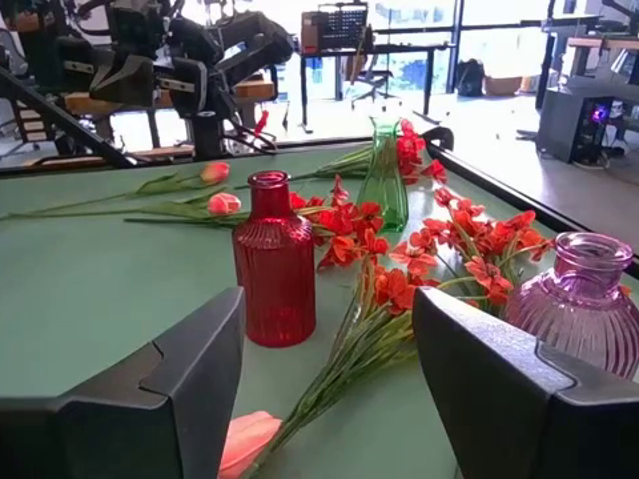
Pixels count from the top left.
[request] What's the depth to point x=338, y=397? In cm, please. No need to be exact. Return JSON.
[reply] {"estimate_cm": 27}
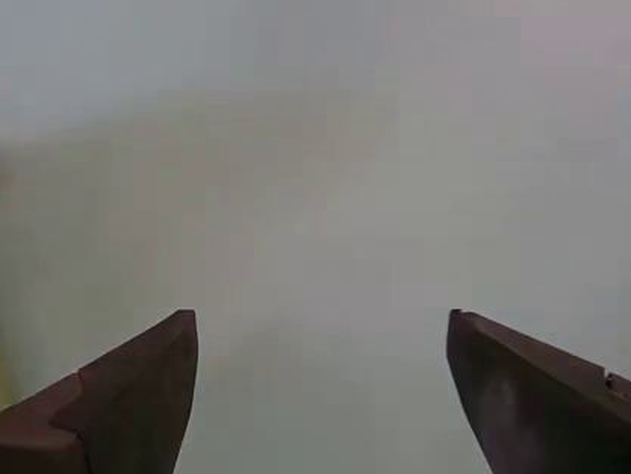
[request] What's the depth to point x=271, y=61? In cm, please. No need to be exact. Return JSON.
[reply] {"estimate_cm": 20}
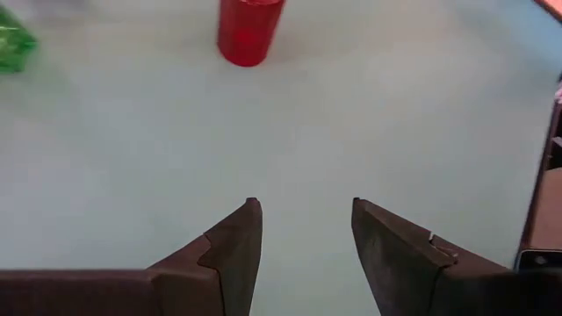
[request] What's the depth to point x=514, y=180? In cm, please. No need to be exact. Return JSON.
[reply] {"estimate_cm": 37}
